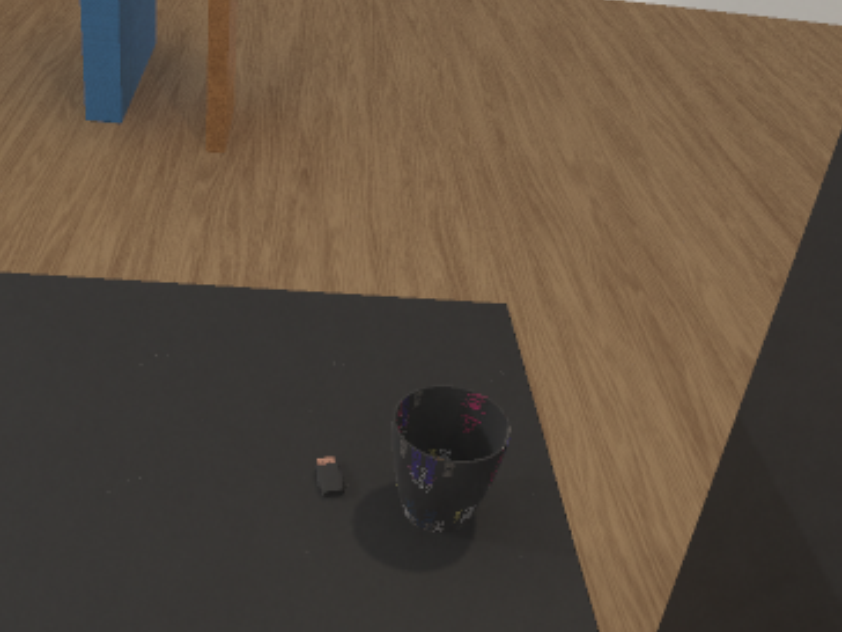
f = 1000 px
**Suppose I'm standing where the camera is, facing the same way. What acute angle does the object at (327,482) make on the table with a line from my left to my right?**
75°

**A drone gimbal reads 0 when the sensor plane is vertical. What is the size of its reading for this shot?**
33°

